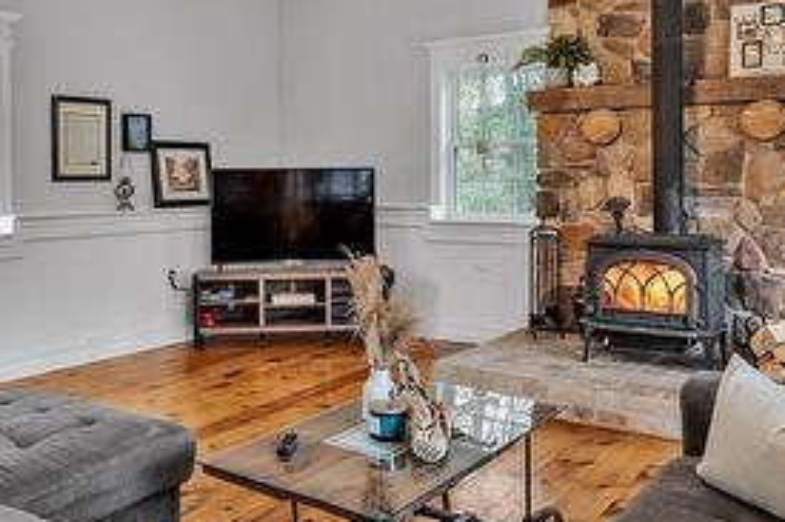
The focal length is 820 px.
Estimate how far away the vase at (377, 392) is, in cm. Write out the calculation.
Opposite edges: (371, 367), (367, 418)
True span ≈ 15.0 cm
Span in the image = √((371 − 367)² + (418 − 367)²) = 51 px
Depth = focal length × true span ÷ span in the image = 820 × 15.0 ÷ 51 = 241.2 cm
